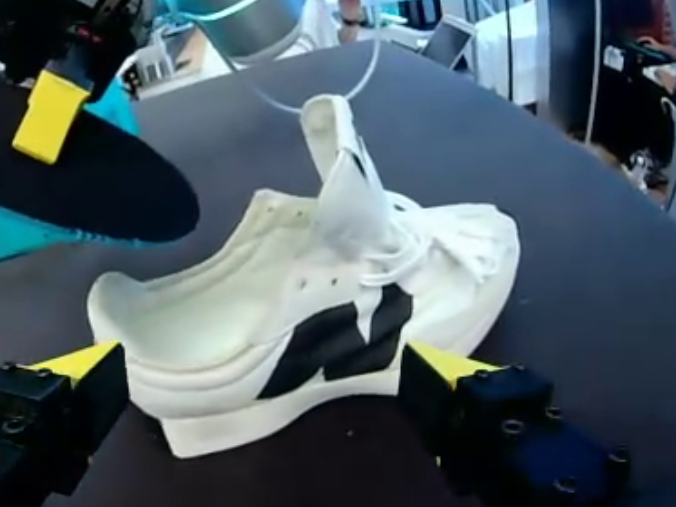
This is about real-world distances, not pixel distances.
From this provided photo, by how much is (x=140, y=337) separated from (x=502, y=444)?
17.1 cm

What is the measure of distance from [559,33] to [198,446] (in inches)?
81.83

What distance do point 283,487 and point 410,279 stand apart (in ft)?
0.468

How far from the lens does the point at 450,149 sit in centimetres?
45.0

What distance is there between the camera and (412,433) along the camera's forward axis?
21.5cm

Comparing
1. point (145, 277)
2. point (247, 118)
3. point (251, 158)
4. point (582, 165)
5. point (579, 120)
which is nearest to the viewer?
point (145, 277)

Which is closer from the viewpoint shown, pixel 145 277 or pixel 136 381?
pixel 136 381

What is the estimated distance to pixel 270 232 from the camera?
221 millimetres

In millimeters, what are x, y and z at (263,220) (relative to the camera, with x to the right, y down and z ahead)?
(-42, -19, 215)

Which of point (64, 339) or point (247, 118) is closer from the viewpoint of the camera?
point (64, 339)

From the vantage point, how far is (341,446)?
21.4cm

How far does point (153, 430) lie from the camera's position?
0.226 metres

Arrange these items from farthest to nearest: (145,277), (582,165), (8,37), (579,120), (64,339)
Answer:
(579,120), (582,165), (145,277), (64,339), (8,37)

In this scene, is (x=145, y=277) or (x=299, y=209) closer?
(x=299, y=209)

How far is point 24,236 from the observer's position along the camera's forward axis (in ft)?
1.277

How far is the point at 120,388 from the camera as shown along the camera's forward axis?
0.092m

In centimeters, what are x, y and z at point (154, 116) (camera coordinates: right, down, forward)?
(-40.2, -30.2, 74.3)

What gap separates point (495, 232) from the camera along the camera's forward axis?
0.794ft

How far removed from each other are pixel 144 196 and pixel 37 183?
0.052 metres

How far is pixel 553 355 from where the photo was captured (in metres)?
0.235

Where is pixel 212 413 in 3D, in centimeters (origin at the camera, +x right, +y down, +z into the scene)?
(-6.5, 9.2, 19.4)

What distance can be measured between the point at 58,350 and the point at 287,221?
0.258 metres

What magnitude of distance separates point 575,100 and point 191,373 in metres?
2.197
